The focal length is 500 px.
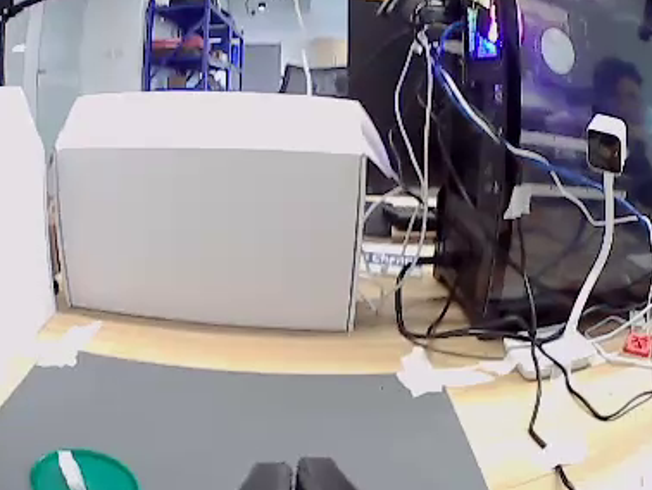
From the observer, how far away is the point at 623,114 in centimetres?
45.2

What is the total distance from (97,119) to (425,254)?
21.26 inches

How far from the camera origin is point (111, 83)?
4.396m

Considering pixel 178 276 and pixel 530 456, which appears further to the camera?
pixel 178 276

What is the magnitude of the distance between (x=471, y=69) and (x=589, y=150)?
18.3 centimetres

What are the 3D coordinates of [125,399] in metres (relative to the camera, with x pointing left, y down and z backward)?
(0.168, 0.138, -0.367)

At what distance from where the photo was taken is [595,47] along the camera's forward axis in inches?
16.72

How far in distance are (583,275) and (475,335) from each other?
0.168 meters

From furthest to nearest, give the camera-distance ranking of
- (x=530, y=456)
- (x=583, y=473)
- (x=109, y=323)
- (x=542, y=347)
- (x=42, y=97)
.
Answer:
(x=42, y=97)
(x=109, y=323)
(x=542, y=347)
(x=530, y=456)
(x=583, y=473)

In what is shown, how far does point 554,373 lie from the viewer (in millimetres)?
413

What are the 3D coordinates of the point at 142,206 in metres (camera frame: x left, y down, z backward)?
(0.190, -0.038, -0.483)

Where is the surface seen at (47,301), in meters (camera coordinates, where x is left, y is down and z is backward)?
(0.318, 0.073, -0.479)

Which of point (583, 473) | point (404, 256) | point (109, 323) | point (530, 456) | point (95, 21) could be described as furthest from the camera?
point (95, 21)

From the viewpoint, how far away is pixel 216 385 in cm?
41.3

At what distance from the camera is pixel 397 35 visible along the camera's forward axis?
56.4 centimetres

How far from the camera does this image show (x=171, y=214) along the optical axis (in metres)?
0.487

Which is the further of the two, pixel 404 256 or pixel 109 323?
pixel 404 256

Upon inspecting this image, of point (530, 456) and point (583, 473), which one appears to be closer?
point (583, 473)

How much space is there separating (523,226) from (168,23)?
190.32 inches

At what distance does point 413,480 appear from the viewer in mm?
295

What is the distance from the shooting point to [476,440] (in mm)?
335

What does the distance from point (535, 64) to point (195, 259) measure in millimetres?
419

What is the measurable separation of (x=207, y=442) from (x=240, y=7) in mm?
5077
